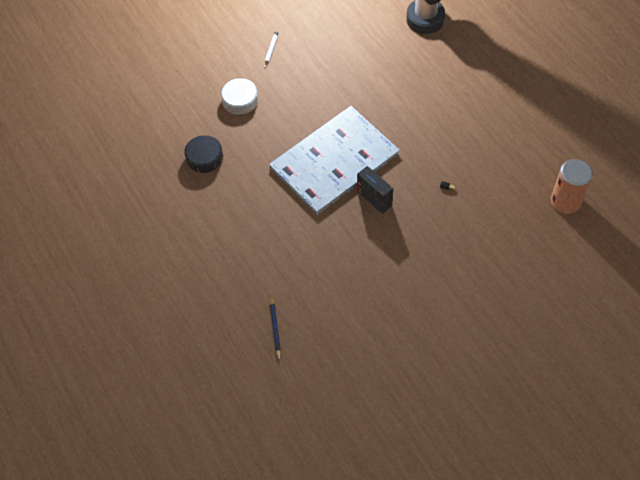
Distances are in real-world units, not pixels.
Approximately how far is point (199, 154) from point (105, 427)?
0.637 meters

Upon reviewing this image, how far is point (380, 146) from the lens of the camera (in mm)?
2091

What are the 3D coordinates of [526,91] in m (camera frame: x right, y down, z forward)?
(0.485, -0.349, 2.172)

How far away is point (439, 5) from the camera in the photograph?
2.267 m

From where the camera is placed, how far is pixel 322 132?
6.943 ft

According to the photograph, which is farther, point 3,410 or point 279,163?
point 279,163

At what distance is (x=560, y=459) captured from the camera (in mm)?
1745

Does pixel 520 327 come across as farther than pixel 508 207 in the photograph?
No

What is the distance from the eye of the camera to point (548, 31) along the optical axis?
225.9 cm

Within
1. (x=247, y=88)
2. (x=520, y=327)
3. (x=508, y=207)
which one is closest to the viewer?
(x=520, y=327)

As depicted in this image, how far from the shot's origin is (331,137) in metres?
2.109

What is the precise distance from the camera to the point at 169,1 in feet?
7.719

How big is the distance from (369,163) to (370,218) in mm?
135

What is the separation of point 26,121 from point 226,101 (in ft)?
1.570

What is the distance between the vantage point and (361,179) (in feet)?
6.533

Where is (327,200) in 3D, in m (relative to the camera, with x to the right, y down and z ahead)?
(0.016, -0.087, 2.026)

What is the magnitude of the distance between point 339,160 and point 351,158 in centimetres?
2.7

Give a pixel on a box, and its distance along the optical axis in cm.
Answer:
(374, 189), 197.1 cm
